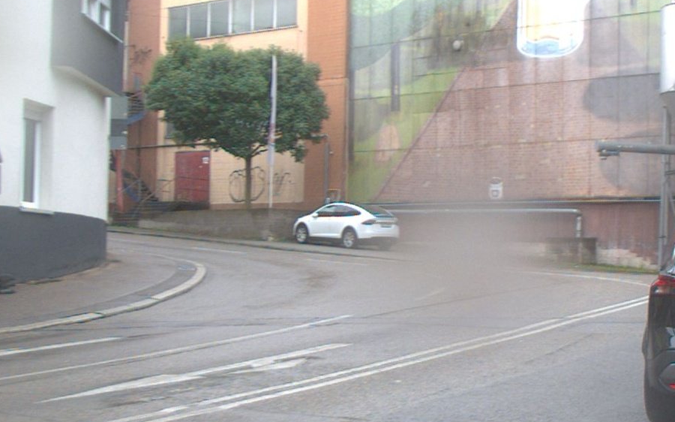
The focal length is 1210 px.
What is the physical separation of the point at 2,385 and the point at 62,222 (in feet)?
44.9

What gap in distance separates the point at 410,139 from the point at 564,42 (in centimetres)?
854

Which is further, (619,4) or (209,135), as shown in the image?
(209,135)

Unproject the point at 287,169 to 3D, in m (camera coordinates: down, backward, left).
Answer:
(-1.91, -58.27, 2.36)

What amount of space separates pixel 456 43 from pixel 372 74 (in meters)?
4.87

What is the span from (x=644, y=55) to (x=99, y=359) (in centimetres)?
3724

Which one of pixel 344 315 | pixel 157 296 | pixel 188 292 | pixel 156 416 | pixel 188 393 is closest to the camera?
pixel 156 416

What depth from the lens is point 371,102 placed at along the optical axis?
5555 cm

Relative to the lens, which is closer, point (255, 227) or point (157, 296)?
point (157, 296)

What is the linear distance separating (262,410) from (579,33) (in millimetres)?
41483

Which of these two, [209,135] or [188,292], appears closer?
[188,292]

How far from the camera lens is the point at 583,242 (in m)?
46.8

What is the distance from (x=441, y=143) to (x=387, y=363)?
41018 millimetres

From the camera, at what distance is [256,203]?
5953cm

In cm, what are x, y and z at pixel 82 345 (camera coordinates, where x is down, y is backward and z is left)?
(159, -1533, 317)

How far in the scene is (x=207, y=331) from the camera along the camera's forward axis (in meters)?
16.0

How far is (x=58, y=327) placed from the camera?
18288 mm

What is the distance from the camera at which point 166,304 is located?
21787 mm

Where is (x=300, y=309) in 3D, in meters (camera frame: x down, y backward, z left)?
(1.46, -18.92, 0.57)

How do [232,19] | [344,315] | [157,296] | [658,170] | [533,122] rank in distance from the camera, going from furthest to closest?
[232,19], [533,122], [658,170], [157,296], [344,315]

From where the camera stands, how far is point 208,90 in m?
50.3

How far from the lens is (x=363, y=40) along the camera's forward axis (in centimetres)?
5605

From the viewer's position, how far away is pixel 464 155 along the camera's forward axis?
52.3 m
